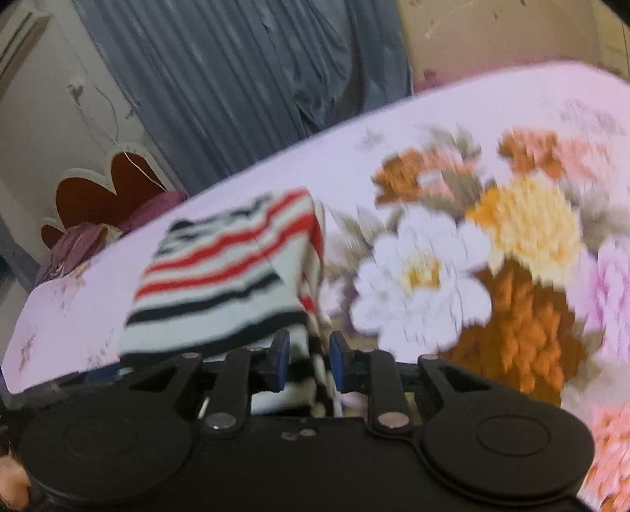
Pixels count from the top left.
The 3D distance between point (94, 301) and point (417, 262) comes to 23 in.
Point (386, 210) sits 12 in from the camera.
Of point (94, 301) and point (156, 101), nearest the camera position is point (94, 301).
The image puts point (317, 112) at a depth of 52 in.
Point (417, 262) lies at roughly 9 in from the camera.
Point (406, 432) and point (208, 128) differ in depth, and the closer of them is point (406, 432).
